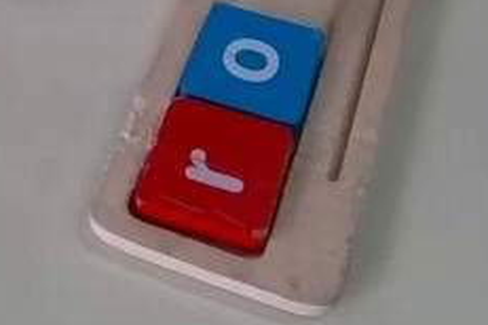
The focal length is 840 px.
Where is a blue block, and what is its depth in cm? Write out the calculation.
Position in the image: (252, 64)
Edges: (195, 45), (315, 81)
Span in the image = √((315 - 195)² + (81 - 45)²) = 125 px
Physical span ≈ 3.1 cm
Depth = focal length × physical span / span in the image = 840 × 3.1 / 125 = 20.8 cm
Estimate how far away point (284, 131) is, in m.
0.20
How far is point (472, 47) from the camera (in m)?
0.23
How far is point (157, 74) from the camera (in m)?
0.21
